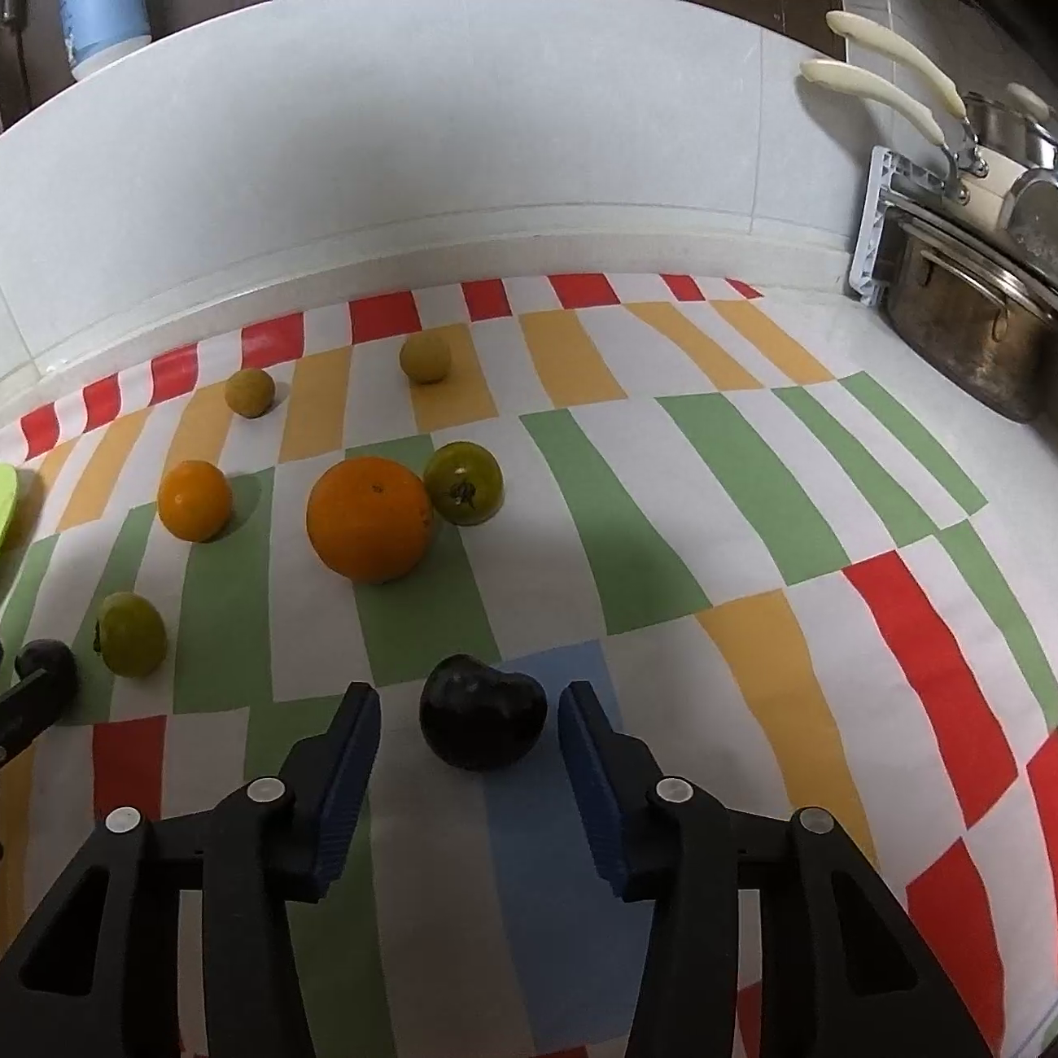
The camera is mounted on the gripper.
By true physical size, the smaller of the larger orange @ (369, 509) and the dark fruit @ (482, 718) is the dark fruit.
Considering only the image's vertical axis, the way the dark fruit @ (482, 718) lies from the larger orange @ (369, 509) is down.
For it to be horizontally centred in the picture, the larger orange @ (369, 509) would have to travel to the right.
